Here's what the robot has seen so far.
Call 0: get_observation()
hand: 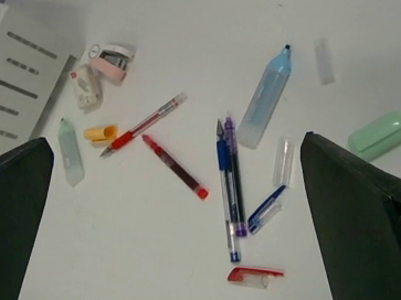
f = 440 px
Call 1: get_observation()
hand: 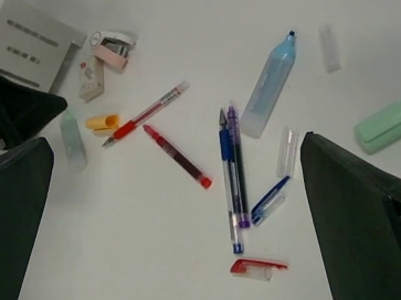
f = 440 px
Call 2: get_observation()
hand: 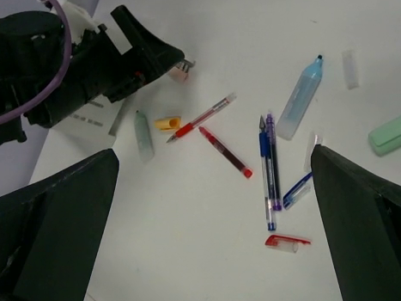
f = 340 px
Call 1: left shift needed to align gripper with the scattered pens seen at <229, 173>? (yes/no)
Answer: No
